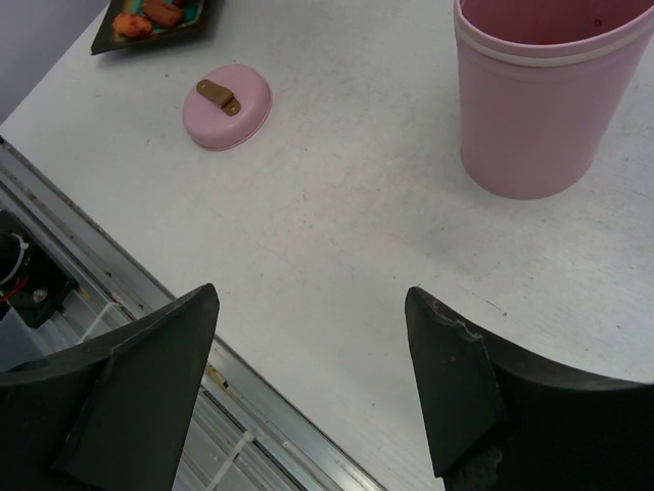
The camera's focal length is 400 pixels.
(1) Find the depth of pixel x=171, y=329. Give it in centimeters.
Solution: 10.7 centimeters
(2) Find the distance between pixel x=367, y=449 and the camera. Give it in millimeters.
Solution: 299 millimeters
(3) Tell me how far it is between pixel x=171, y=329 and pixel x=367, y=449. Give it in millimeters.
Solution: 241 millimeters
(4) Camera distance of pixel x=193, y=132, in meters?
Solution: 0.455 meters
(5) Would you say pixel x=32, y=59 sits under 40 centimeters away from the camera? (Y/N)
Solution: N
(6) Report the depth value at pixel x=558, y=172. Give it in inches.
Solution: 11.4 inches
